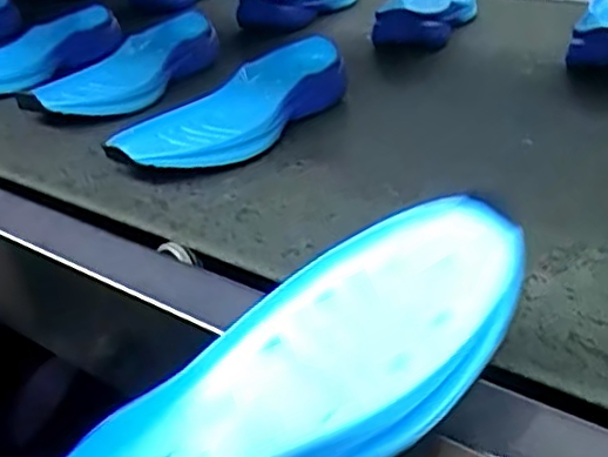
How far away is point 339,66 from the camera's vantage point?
686mm

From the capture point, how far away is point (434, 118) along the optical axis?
2.145 ft

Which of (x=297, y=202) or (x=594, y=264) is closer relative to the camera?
(x=594, y=264)

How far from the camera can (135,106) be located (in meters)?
0.702

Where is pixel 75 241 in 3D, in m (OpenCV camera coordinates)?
(-0.146, 0.008, 0.471)

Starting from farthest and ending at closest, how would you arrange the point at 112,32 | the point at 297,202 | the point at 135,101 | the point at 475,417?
the point at 112,32 → the point at 135,101 → the point at 297,202 → the point at 475,417

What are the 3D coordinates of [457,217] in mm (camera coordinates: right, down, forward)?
(67, -5, 321)

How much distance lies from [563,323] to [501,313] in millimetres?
113

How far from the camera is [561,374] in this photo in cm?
35.2

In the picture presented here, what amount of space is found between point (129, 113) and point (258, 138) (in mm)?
169

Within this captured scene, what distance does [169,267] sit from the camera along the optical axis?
0.445 m

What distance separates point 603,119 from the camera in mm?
641

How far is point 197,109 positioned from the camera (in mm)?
648

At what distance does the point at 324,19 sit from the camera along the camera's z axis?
98.8cm

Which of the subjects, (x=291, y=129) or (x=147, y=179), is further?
(x=291, y=129)

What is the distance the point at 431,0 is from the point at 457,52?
7.54 inches

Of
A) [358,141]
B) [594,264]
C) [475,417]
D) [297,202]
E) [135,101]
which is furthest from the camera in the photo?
[135,101]

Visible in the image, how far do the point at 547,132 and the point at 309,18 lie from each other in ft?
1.477

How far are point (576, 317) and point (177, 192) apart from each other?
297 mm

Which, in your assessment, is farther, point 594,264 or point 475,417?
point 594,264

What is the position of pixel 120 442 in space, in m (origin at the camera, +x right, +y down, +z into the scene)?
(-0.076, 0.088, 0.305)

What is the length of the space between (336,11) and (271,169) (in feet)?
1.690

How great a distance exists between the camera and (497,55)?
80.4 cm
